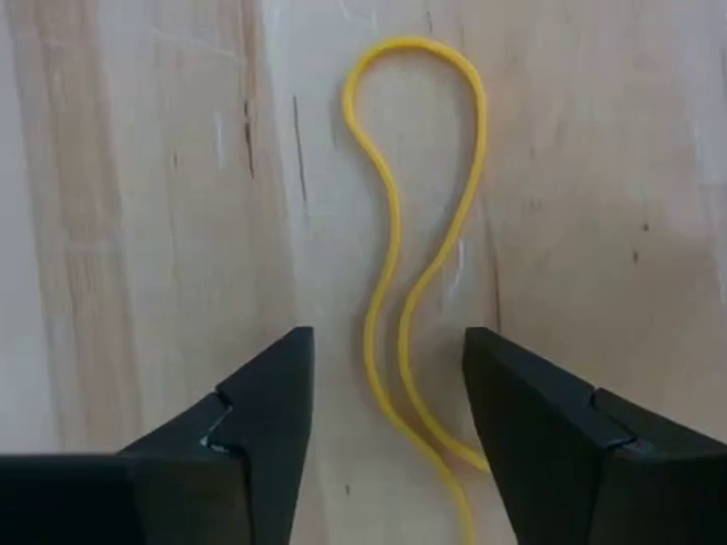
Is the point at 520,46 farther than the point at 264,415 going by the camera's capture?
Yes

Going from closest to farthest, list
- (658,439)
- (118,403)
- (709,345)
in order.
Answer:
(658,439), (709,345), (118,403)

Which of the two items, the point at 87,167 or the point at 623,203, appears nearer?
the point at 623,203

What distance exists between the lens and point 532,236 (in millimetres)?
105

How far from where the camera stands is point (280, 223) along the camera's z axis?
114 millimetres

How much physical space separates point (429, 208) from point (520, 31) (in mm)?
42

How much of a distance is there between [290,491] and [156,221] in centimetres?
7.2

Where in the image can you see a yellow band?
(397,229)

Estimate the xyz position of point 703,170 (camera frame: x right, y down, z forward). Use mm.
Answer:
(68, -21, 100)

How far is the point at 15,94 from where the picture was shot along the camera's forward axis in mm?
126

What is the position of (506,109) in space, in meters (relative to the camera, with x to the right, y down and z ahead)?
(0.031, -0.035, 0.106)

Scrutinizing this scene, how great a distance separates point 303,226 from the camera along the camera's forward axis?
11.3 cm

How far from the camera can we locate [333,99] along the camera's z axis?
4.42 inches

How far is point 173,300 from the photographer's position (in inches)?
4.67

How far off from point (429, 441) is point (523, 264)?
0.142 ft

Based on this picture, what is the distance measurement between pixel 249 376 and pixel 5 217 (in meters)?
0.095

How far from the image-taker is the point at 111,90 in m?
0.122

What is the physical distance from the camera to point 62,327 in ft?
0.405
